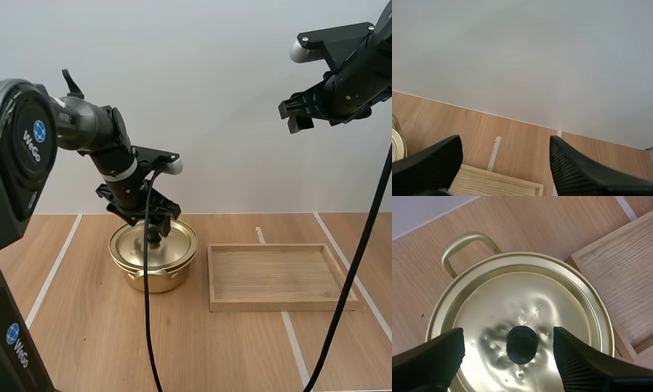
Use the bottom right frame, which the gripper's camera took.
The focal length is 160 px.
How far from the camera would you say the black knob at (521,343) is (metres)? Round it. Approximately 0.12 metres
